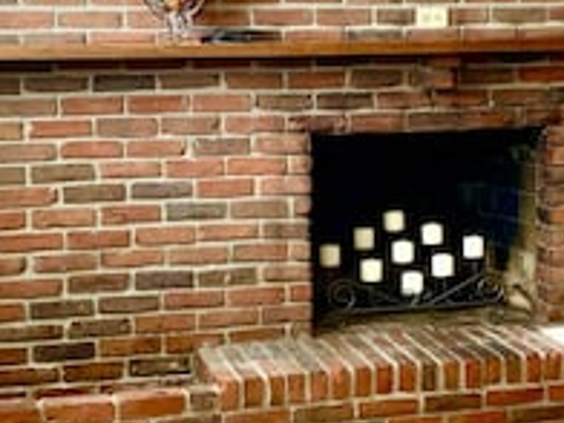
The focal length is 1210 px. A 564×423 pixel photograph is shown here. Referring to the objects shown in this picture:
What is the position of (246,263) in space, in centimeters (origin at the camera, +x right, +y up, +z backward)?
(-12, -17, -399)

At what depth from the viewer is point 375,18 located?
398cm

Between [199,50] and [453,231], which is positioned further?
[453,231]

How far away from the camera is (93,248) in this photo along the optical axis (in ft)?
12.7

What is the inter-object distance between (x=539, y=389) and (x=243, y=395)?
967mm

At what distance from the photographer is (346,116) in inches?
157

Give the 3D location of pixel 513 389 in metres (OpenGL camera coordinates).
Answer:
(0.74, -0.56, -3.89)

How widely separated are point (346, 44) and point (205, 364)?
1.09m

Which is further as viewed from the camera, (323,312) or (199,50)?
(323,312)

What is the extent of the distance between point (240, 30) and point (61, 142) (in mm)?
667

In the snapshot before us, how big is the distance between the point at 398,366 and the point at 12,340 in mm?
1205

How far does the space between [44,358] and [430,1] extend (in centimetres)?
171

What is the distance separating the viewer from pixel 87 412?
3.60m

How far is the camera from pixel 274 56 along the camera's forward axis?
3.79 m

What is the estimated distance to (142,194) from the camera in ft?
12.7

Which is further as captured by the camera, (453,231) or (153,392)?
(453,231)

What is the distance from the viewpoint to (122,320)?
393 cm

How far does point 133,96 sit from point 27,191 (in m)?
0.44

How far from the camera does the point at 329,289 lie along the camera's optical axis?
4.38m

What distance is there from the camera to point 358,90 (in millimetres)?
3998

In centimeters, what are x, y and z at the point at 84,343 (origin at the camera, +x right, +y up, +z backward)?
(-62, -41, -391)
